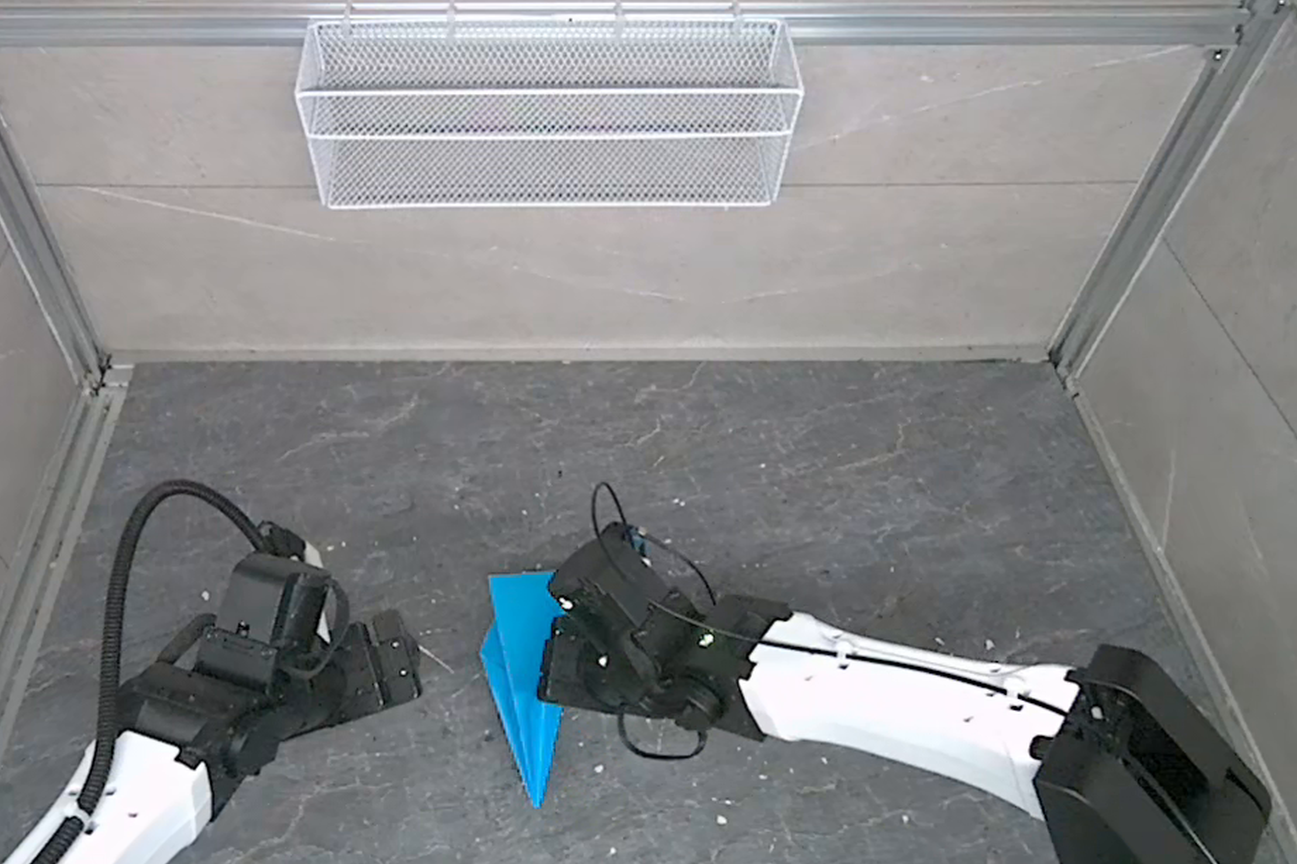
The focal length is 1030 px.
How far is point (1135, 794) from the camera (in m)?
0.461
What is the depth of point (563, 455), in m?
1.144
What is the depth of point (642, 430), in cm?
116.6
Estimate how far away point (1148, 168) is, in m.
1.080
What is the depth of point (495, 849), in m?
0.864
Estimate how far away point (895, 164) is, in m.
1.076
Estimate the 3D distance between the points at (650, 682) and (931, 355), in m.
0.784
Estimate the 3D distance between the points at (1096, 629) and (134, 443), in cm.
103.0
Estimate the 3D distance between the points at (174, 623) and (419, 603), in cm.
23.9
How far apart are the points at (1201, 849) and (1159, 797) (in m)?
0.028
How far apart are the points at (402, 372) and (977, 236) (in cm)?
67.3
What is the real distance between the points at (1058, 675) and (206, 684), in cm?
45.4
